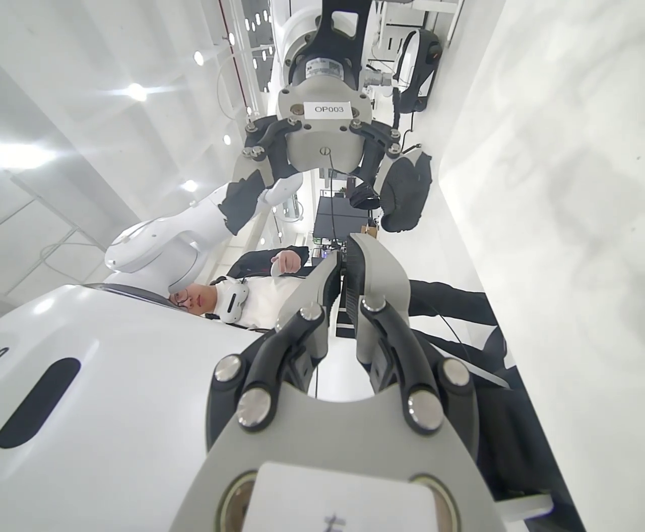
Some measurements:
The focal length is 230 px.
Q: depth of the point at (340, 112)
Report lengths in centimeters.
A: Looks like 16.4 centimeters.
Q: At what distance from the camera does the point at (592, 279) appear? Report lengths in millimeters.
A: The point at (592, 279) sits about 173 millimeters away.
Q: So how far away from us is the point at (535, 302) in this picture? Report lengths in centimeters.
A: Its depth is about 21.8 centimeters.
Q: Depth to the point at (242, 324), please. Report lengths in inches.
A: The depth is 34.8 inches.
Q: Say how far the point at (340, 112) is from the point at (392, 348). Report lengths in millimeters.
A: Roughly 161 millimeters in a straight line.
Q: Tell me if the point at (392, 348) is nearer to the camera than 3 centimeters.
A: Nope.
